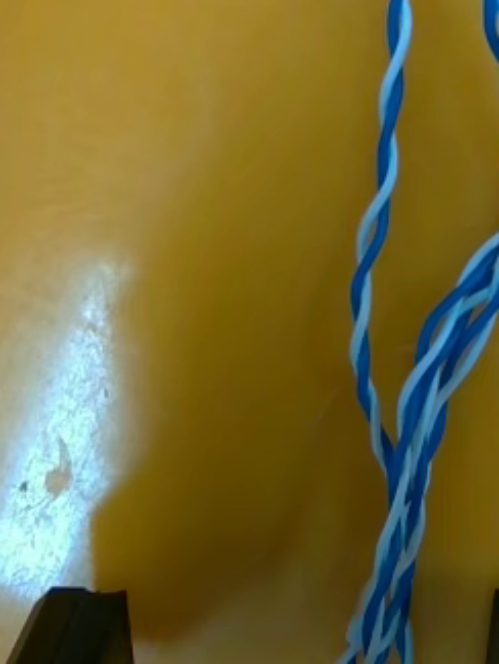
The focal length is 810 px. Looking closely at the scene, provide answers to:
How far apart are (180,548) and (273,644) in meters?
0.018

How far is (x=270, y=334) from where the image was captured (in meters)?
0.096

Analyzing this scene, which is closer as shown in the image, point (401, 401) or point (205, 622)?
point (401, 401)

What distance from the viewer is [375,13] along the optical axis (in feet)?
0.260

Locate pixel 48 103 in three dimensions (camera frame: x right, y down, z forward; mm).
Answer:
(-23, -26, 90)

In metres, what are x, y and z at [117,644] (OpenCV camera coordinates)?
(-0.016, 0.037, 0.105)

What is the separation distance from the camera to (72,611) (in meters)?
0.103

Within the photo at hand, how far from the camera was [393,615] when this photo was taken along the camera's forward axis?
10.5cm

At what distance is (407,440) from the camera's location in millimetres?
92

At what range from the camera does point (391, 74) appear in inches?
3.16

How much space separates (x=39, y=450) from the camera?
0.354 ft

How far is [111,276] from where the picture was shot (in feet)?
0.317

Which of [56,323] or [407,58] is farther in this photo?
[56,323]

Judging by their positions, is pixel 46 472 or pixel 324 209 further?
pixel 46 472

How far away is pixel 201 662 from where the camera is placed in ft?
0.383

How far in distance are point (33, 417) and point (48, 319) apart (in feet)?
0.045

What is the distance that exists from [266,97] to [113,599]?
0.215ft

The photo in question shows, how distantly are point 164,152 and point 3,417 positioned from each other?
41 millimetres

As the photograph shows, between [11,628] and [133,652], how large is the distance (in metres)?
0.018

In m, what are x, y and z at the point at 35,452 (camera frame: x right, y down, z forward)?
(-0.027, 0.015, 0.108)

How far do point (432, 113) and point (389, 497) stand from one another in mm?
45
